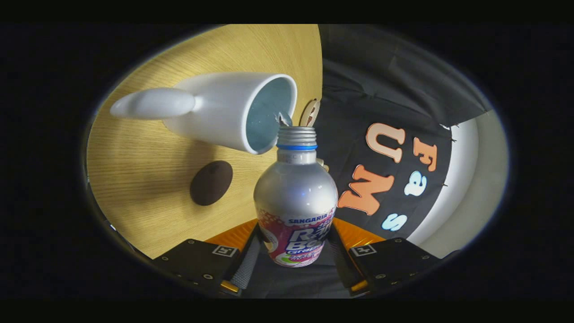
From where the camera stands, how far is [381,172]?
758 mm

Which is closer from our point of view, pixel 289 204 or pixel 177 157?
pixel 289 204

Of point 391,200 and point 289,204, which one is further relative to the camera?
point 391,200

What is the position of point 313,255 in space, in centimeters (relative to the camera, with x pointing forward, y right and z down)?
(11.9, 2.3, 10.8)

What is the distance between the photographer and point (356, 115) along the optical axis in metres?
0.779

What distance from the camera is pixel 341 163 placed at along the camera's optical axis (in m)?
0.801

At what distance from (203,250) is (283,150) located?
0.320ft

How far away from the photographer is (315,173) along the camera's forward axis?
0.098 m

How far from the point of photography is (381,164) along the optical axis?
0.756m

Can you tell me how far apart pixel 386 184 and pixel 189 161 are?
948 mm

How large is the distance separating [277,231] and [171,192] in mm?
159

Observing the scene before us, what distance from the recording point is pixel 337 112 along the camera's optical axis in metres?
0.801

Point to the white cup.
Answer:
(224,109)

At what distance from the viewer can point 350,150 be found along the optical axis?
0.790 meters

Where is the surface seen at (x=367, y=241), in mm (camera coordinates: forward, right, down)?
(83, 58, 67)

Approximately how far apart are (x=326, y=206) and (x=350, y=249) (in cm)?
4.1

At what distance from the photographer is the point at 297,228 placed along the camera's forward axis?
0.094 metres

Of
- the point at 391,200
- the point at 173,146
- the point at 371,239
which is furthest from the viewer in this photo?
the point at 391,200
